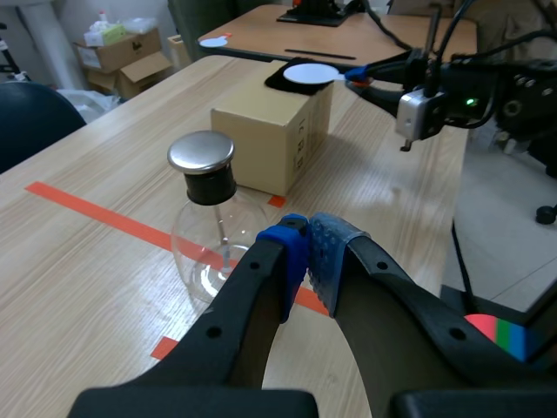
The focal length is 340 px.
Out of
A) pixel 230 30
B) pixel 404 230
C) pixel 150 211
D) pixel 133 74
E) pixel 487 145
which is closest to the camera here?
pixel 404 230

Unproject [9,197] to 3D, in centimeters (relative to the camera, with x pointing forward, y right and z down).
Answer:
(45.3, -36.5, -2.5)

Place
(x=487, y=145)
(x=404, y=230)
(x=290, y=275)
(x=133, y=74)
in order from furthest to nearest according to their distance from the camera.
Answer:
(x=133, y=74) → (x=487, y=145) → (x=404, y=230) → (x=290, y=275)

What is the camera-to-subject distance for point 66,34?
202.0cm

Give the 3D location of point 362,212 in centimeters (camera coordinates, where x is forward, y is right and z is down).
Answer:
(42.1, 10.0, -0.4)

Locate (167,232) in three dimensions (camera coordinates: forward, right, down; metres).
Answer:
(0.402, -0.134, 0.019)

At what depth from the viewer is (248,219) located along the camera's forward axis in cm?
29.5

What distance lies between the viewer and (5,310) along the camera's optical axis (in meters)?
0.331

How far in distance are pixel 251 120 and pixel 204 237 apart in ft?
0.540

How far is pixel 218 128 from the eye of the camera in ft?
1.349

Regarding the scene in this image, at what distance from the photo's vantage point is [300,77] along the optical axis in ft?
1.445

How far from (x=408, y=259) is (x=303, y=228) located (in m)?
0.284

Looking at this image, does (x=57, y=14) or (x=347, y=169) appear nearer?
(x=347, y=169)

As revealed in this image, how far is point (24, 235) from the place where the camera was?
40.2 centimetres

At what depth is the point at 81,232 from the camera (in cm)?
40.4

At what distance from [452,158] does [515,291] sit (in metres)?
0.990

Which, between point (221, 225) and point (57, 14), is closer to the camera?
point (221, 225)

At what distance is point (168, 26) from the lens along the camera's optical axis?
7.664 ft

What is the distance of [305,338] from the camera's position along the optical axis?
12.05 inches

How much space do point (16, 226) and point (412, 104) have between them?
0.470 metres

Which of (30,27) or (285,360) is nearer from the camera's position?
(285,360)

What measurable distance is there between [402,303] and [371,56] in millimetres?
835

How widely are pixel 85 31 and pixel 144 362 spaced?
2.413 meters
